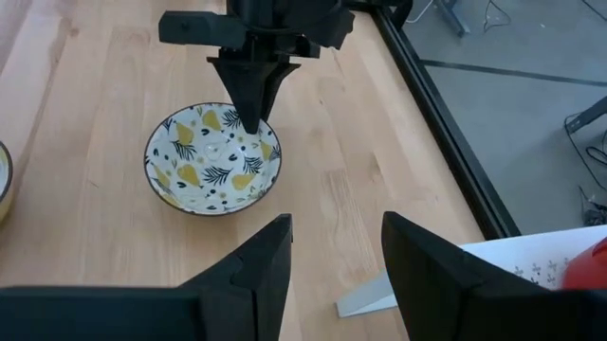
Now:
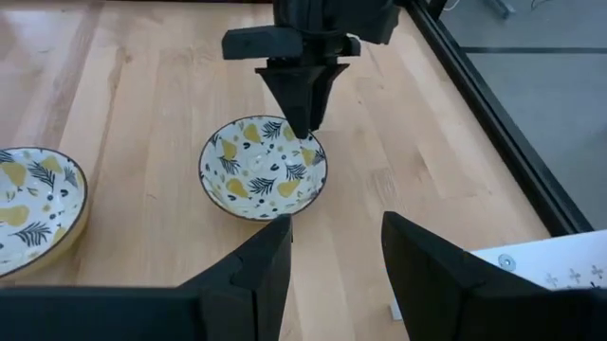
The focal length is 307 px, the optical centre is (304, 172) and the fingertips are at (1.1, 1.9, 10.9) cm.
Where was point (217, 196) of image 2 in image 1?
[162, 184]
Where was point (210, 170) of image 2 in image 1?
[158, 155]
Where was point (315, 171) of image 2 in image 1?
[269, 168]
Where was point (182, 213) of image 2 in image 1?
[125, 203]
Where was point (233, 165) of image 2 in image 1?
[189, 150]
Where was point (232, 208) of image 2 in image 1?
[178, 196]
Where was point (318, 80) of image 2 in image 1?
[269, 76]
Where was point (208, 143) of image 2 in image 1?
[159, 127]
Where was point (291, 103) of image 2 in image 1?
[242, 97]
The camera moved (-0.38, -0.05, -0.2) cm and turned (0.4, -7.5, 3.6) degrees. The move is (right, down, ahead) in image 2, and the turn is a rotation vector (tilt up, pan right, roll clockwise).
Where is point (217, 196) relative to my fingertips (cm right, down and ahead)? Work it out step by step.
Same point in image 1: (162, 184)
Lens distortion: small
Corrected for the turn = (162, 184) rotated by (-0.4, 7.5, -3.6) degrees = (209, 193)
Disparity in x = 209 - 217 = -8 px, too small to triangulate
Depth ≈ 28.5 cm
Right of the camera = (x - centre x) × depth / focal length = (217 - 304) × 28.5 / 307 = -8.1 cm
Down from the camera = (y - centre y) × depth / focal length = (196 - 172) × 28.5 / 307 = 2.2 cm
Offset = (right, down, depth) - fingertips = (-8.1, 2.2, 28.5) - (1.1, 1.9, 10.9) = (-9.2, 0.3, 17.6) cm
Between the fingers? no
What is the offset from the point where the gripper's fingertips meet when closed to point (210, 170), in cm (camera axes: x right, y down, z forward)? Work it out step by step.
Same point in image 1: (158, 155)
Lens distortion: small
Corrected for the turn = (158, 155) rotated by (-0.4, 7.5, -3.6) degrees = (204, 165)
Disparity in x = 204 - 210 = -6 px, too small to triangulate
Depth ≈ 29.1 cm
Right of the camera = (x - centre x) × depth / focal length = (210 - 304) × 29.1 / 307 = -8.9 cm
Down from the camera = (y - centre y) × depth / focal length = (170 - 172) × 29.1 / 307 = -0.2 cm
Offset = (right, down, depth) - fingertips = (-8.9, -0.2, 29.1) - (1.1, 1.9, 10.9) = (-10.0, -2.1, 18.2) cm
Between the fingers? no
